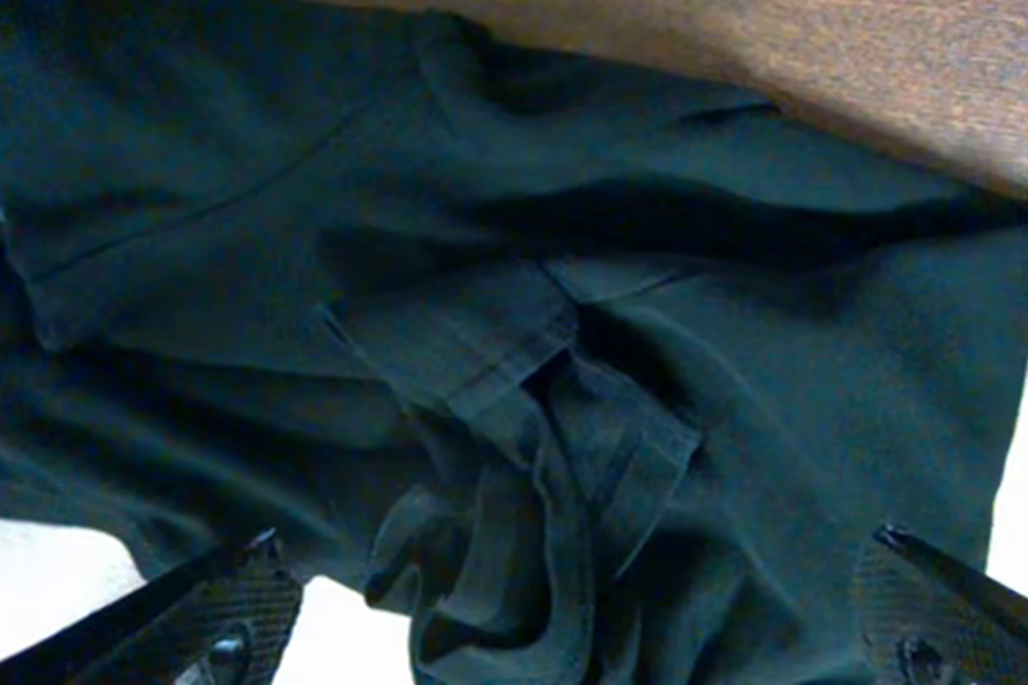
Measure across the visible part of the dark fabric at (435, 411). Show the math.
Physical size ≈ 18.4 cm
Endpoints: (394, 609), (512, 47)
Apparent size = √((512 − 394)² + (609 − 47)²) = 574 px
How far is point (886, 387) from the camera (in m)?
0.162
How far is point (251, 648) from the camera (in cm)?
8.4
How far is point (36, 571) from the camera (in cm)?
36.3
